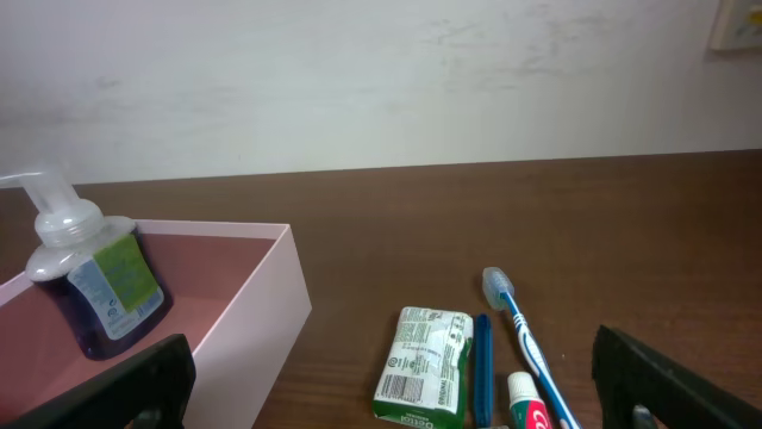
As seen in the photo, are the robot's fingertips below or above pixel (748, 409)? above
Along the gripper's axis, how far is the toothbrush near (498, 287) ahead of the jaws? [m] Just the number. 0.199
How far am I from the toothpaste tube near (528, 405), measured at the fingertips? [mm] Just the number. 180
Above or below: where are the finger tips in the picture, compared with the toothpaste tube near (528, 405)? above
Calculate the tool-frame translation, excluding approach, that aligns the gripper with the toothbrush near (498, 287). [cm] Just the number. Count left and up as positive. -10.0, -12.1
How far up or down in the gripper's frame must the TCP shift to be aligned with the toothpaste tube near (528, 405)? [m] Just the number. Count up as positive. -0.128
